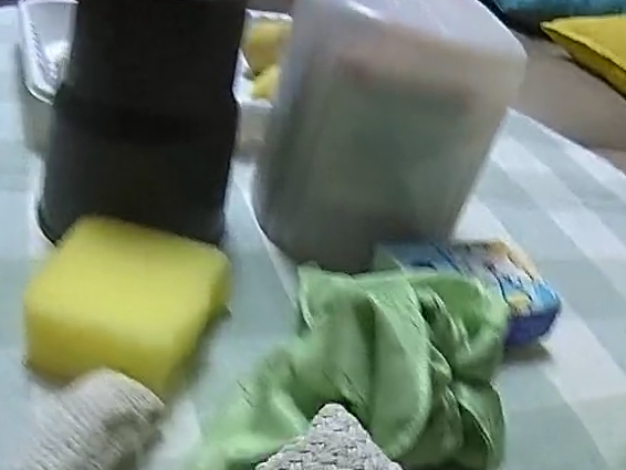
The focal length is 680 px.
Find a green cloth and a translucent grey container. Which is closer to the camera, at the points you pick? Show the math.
Green cloth: at (409, 346), depth ~ 17.6 cm
Translucent grey container: at (403, 77), depth ~ 24.8 cm
Compare the depths: 17.6 < 24.8
Answer: green cloth
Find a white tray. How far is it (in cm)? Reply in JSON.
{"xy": [41, 72], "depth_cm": 33.8}
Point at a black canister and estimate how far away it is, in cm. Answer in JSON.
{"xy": [145, 117], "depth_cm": 24.3}
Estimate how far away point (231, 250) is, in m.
0.30
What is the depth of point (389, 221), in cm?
29.9
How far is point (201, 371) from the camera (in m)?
0.24
